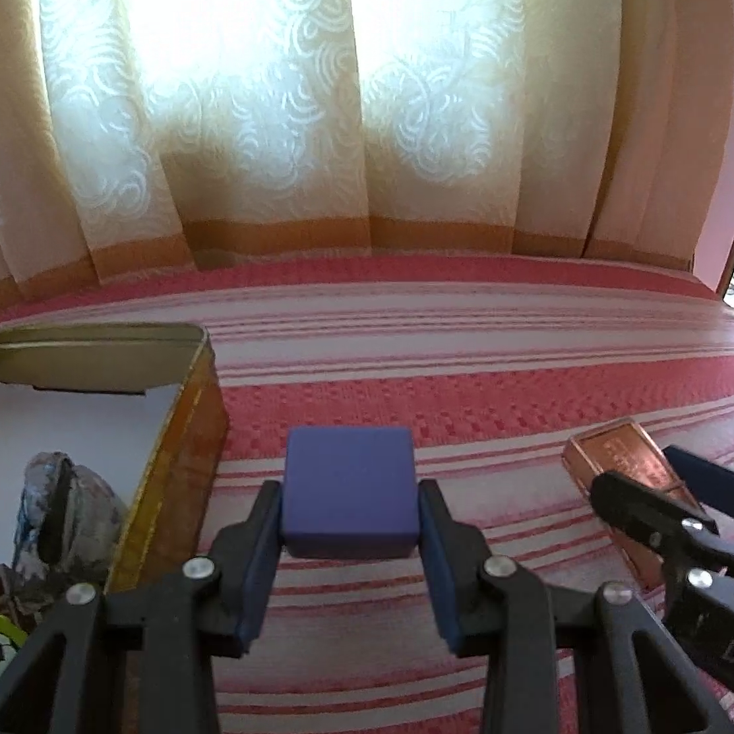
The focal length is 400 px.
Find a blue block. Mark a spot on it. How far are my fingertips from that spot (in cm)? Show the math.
Where the fingertips would meet: at (348, 494), depth ≈ 13.1 cm
Blue block: at (351, 490), depth ≈ 10.9 cm
Ahead = object depth − fingertip depth = 10.9 − 13.1 = -2.2 cm
Right of the fingertips ≈ 0.1 cm
Down from the fingertips ≈ -0.7 cm
Straight-line distance = √(ahead² + right² + down²) = √((-2.2)² + 0.1² + (-0.7)²) = 2.3 cm
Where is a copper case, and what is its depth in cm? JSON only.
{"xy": [618, 445], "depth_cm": 14.2}
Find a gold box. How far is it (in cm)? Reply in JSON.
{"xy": [76, 359], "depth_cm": 19.1}
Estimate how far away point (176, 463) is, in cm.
12.7
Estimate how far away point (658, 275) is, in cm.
39.4
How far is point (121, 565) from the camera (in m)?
0.088
